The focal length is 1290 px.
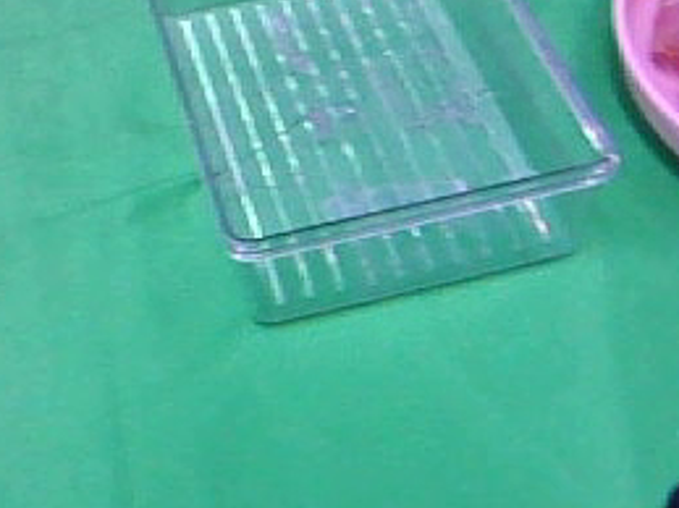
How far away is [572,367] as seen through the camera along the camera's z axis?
0.43 metres

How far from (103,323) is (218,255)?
0.05m

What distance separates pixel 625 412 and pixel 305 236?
4.62 inches

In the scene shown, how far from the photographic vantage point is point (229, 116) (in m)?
0.51

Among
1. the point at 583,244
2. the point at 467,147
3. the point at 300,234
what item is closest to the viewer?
the point at 300,234

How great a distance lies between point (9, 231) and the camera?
0.47 meters

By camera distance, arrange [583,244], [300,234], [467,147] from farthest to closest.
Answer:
[467,147] > [583,244] > [300,234]

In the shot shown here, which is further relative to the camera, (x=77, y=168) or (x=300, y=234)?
(x=77, y=168)

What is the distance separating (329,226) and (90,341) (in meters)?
0.10

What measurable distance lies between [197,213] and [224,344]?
61 millimetres

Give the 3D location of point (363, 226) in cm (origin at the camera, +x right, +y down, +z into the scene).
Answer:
(0.7, -0.9, 41.3)

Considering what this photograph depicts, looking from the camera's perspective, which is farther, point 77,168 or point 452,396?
point 77,168

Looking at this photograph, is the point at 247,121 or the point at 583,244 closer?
the point at 583,244

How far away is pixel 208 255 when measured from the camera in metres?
0.46

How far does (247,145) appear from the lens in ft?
1.64

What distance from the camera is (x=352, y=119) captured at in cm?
50.7

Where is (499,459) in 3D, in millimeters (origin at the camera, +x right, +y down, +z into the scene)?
(50, 65, 409)

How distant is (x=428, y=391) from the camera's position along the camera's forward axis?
42.6cm

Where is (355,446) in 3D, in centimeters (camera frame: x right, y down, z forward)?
(0.5, 6.1, 41.2)

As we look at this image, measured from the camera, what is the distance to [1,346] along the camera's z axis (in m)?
0.44

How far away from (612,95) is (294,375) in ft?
0.59

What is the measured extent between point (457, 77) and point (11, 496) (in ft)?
0.79

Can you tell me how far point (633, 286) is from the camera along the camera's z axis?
1.483 ft
